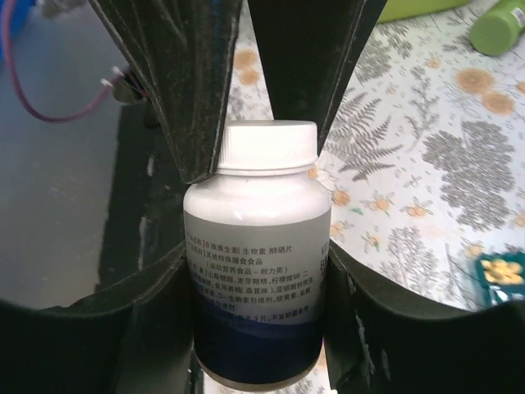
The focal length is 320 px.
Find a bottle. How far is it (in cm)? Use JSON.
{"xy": [257, 217], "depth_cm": 9.0}
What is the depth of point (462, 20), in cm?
42.5
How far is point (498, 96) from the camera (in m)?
0.366
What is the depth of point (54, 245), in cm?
40.3
